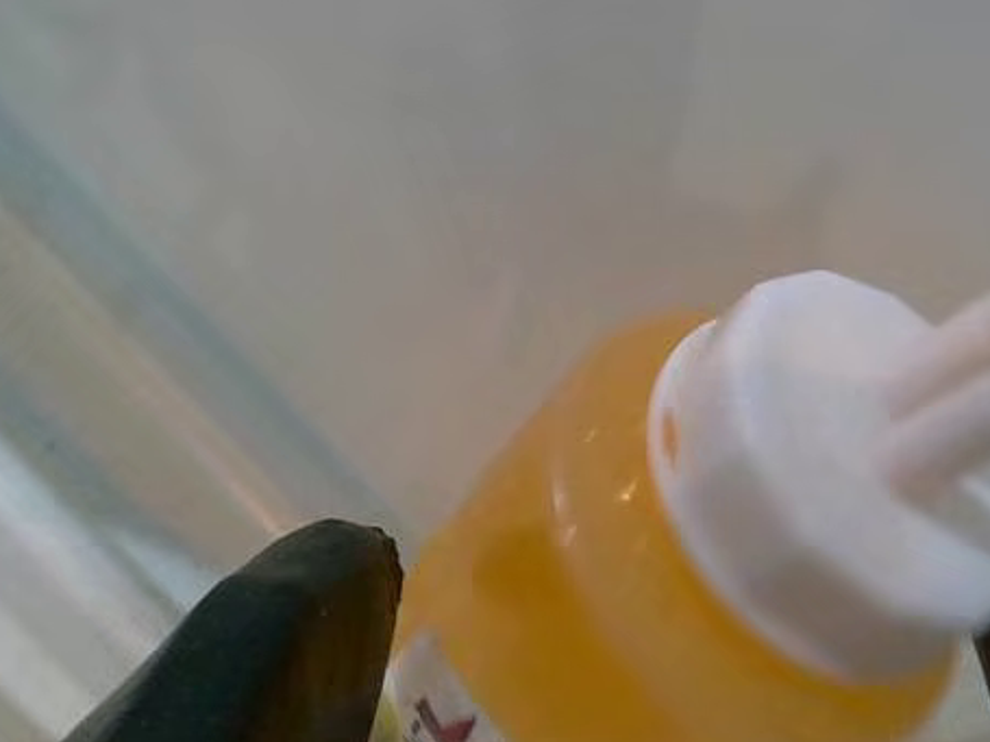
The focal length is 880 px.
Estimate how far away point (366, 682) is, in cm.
8.8
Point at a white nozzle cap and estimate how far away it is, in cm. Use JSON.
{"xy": [840, 477], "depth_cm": 6.7}
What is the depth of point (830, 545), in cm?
6.8
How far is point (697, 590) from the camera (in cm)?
7.3
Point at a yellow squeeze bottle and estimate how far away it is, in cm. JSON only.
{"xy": [710, 586], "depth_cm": 7.2}
